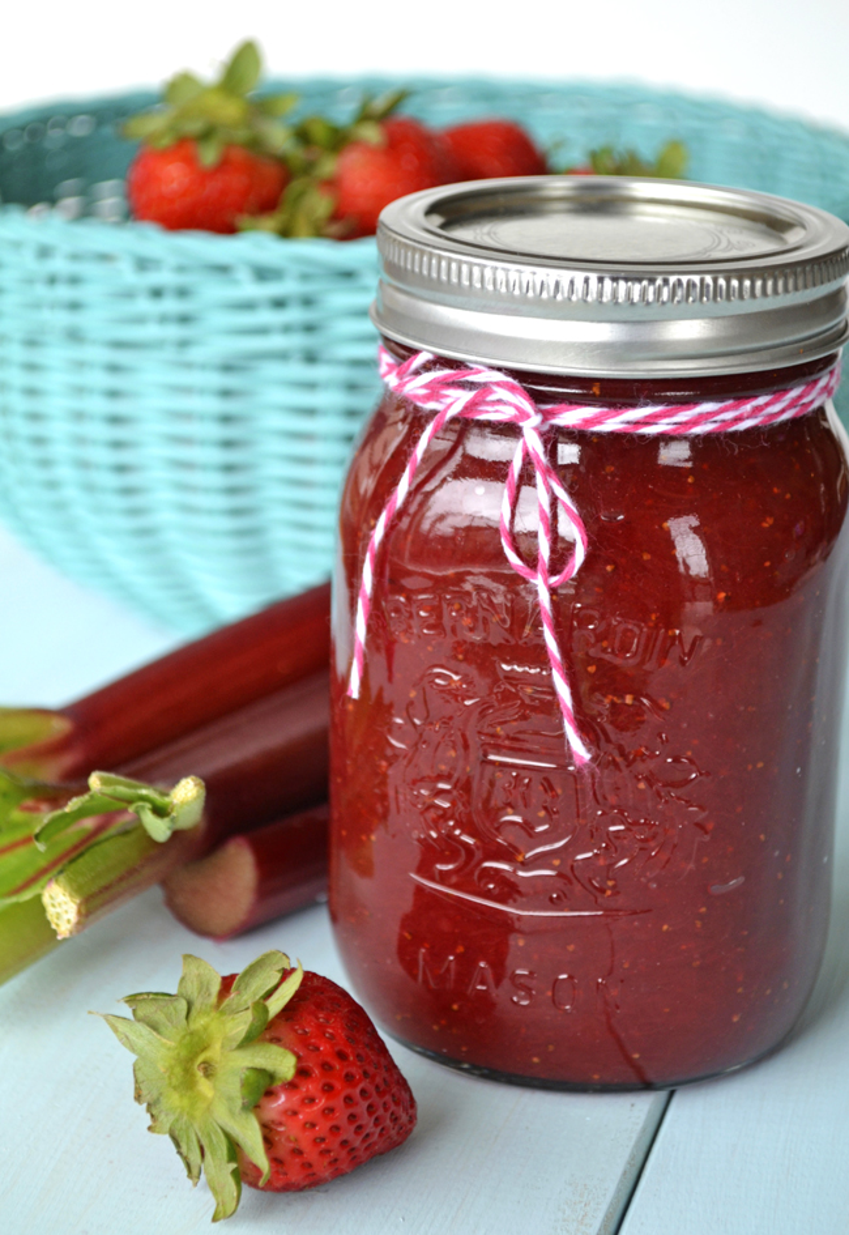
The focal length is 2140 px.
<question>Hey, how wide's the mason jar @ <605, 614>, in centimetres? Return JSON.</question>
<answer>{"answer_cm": 7.4}</answer>
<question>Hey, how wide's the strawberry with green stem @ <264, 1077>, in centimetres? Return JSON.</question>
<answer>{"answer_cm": 3.7}</answer>
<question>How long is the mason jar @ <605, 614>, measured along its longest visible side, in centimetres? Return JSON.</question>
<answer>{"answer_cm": 13.2}</answer>
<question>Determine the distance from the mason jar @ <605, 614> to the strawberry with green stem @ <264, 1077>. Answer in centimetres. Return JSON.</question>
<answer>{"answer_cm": 8.1}</answer>
